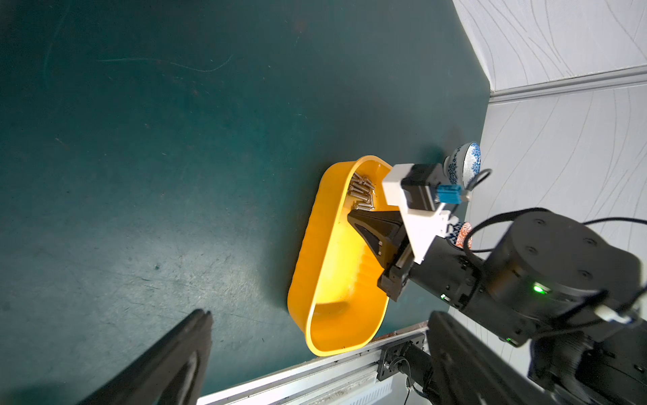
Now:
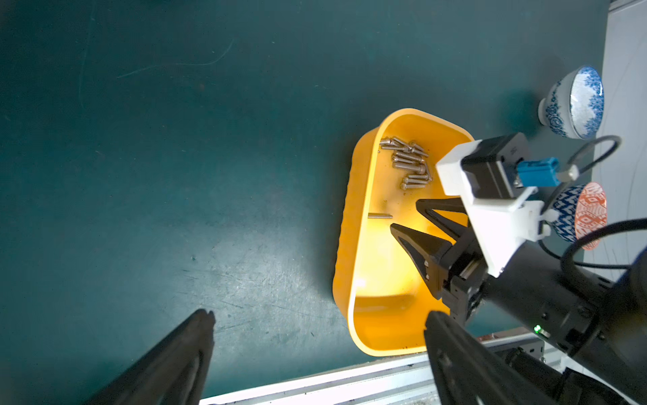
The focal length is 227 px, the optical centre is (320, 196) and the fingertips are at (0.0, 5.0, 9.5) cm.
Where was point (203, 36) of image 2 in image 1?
[204, 42]
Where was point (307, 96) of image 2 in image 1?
[291, 122]
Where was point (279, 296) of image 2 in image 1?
[239, 305]
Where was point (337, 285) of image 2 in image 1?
[294, 293]
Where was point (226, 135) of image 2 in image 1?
[212, 145]
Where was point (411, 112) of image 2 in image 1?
[374, 159]
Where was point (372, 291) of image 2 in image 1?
[321, 299]
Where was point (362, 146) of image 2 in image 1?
[331, 175]
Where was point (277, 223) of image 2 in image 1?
[247, 235]
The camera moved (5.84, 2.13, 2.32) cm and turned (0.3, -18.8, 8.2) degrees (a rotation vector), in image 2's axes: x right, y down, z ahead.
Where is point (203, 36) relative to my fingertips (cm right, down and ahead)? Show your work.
Same point in image 1: (204, 42)
Lens distortion: small
Corrected for the turn = (204, 42) rotated by (-0.3, 18.8, -8.2) degrees = (269, 72)
Disparity in x = 269 - 203 = 66 px
Pixels from centre = 269 - 320 = -51 px
Depth = (focal length · move right - pixels from centre · move ahead) / disparity = (227 · 5.84 - (-51) · 2.32) / 66 = (1325.68 - (-118.32)) / 66 = 1444 / 66 = 21.9 cm
Right of the camera ≈ -11.3 cm
Down from the camera ≈ -14.5 cm
Offset = (right, down, depth) - fingertips = (-11.3, -14.5, 21.9) - (0.0, 5.0, 9.5) = (-11.3, -19.5, 12.4) cm
Between the fingers? no
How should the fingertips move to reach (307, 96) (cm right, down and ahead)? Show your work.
Same point in image 1: (291, 122)
Lens distortion: small
Corrected for the turn = (291, 122) rotated by (-0.3, 18.8, -8.2) degrees = (356, 123)
Disparity in x = 356 - 307 = 49 px
Pixels from centre = 356 - 320 = 36 px
Depth = (focal length · move right - pixels from centre · move ahead) / disparity = (227 · 5.84 - 36 · 2.32) / 49 = (1325.68 - 83.52) / 49 = 1242.16 / 49 = 25.4 cm
Right of the camera ≈ -1.5 cm
Down from the camera ≈ -10.6 cm
Offset = (right, down, depth) - fingertips = (-1.5, -10.6, 25.4) - (0.0, 5.0, 9.5) = (-1.5, -15.6, 15.9) cm
Between the fingers? no
